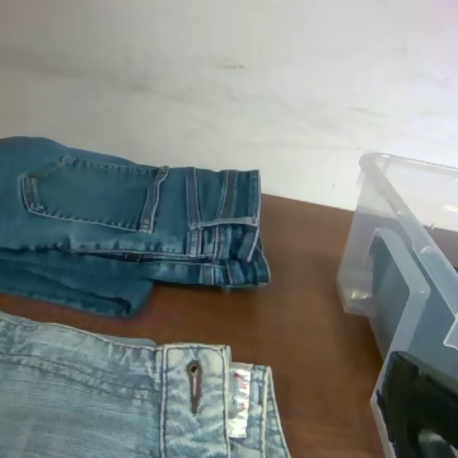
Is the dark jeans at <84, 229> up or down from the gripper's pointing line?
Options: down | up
down

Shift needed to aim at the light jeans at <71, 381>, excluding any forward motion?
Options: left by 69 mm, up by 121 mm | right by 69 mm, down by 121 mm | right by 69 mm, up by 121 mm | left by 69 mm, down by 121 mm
left by 69 mm, down by 121 mm

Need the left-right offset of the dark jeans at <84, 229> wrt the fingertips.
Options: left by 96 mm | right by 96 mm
left by 96 mm

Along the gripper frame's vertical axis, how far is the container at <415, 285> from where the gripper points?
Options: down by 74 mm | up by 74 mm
down by 74 mm

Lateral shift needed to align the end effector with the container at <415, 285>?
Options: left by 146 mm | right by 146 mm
right by 146 mm

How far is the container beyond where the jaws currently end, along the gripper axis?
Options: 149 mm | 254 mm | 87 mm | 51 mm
149 mm

